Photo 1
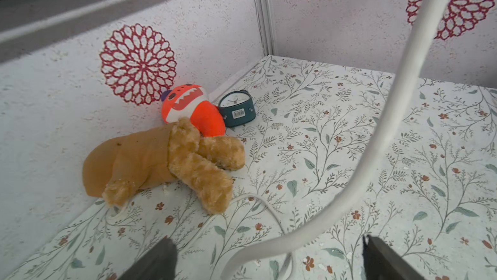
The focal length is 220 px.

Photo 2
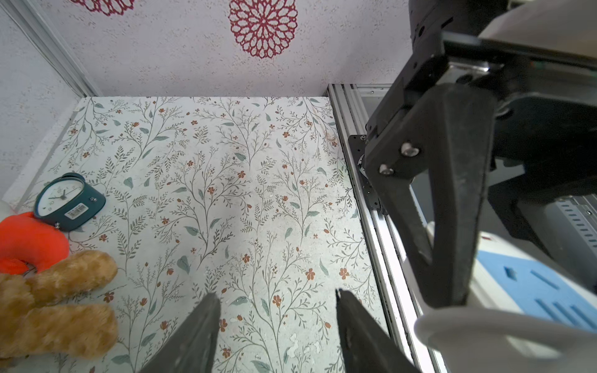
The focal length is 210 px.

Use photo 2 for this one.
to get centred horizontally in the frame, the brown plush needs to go right.
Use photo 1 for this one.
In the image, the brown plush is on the left.
